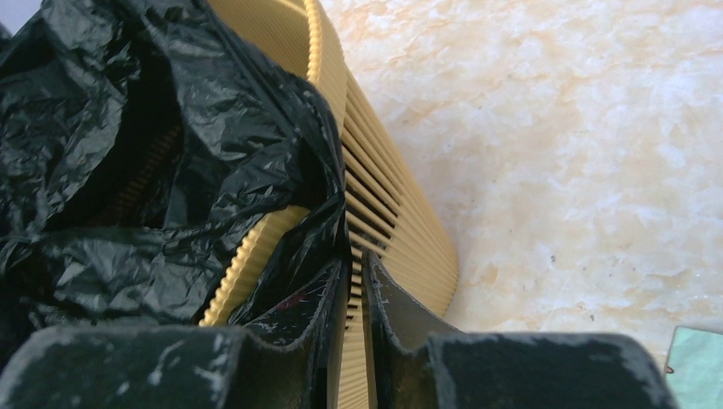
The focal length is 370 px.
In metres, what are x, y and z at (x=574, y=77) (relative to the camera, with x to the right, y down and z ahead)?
(0.219, -0.134, 0.377)

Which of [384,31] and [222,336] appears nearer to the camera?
[222,336]

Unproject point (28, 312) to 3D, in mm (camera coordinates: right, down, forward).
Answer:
(-182, 58, 199)

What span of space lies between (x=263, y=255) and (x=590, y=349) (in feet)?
0.35

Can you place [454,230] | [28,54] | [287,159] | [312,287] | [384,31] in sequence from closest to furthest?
1. [312,287]
2. [287,159]
3. [28,54]
4. [454,230]
5. [384,31]

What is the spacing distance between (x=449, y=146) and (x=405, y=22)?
20.6 centimetres

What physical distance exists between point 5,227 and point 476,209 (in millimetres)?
365

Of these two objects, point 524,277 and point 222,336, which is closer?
point 222,336

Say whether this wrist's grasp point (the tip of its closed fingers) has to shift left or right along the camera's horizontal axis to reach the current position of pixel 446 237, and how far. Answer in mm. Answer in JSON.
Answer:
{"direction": "right", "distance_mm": 79}

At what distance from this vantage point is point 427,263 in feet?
0.88

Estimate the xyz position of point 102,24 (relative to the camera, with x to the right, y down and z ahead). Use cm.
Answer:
(-14.6, -10.3, 20.5)

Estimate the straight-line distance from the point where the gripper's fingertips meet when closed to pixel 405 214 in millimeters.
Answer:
78

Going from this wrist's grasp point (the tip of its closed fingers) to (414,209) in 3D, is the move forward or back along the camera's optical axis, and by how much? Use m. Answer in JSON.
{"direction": "forward", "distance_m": 0.087}

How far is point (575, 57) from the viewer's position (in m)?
0.38

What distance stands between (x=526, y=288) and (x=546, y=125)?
0.545ft

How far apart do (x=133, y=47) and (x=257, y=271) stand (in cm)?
17.2

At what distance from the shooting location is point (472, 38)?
444 millimetres

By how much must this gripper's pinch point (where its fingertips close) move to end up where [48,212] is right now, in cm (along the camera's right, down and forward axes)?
(-18.3, -1.7, 6.8)

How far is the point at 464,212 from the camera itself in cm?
38.1

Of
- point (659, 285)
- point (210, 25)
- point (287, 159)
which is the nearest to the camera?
point (287, 159)

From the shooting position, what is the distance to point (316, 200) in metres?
0.13

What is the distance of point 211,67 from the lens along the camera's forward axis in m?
0.15

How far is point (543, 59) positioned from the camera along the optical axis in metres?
0.40

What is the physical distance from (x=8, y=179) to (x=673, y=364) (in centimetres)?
46.5

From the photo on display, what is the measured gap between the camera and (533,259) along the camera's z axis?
339 millimetres

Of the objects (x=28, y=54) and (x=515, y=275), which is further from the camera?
(x=515, y=275)

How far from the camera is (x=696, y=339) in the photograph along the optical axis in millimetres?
270
